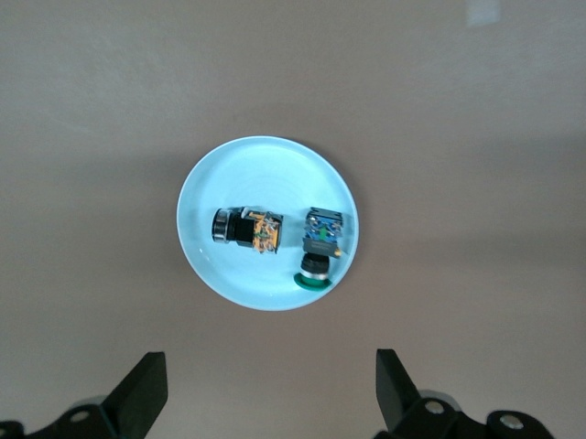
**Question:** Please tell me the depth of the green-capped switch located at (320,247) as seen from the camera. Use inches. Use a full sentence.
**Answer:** The green-capped switch located at (320,247) has a depth from the camera of 13.5 in.

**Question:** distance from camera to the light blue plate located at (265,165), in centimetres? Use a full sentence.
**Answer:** The light blue plate located at (265,165) is at a depth of 35.3 cm.

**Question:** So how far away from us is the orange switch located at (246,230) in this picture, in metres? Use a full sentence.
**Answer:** Along the camera's viewing axis, the orange switch located at (246,230) is 0.348 m out.

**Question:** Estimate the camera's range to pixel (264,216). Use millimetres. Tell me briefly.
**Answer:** From the lens, pixel (264,216) is about 354 mm away.

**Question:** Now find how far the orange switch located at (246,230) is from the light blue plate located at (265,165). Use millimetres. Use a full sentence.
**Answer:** The light blue plate located at (265,165) and the orange switch located at (246,230) sit about 67 mm from each other.

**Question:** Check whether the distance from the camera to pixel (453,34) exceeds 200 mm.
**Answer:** yes

